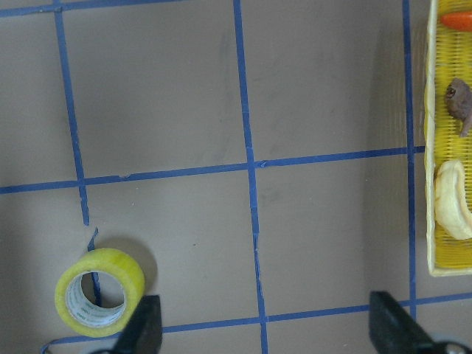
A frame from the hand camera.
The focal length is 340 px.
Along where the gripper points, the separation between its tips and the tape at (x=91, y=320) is 300 millimetres.
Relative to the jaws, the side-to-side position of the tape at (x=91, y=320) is 220 millimetres left.
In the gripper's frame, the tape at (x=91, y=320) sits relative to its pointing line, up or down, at 174 millimetres down.
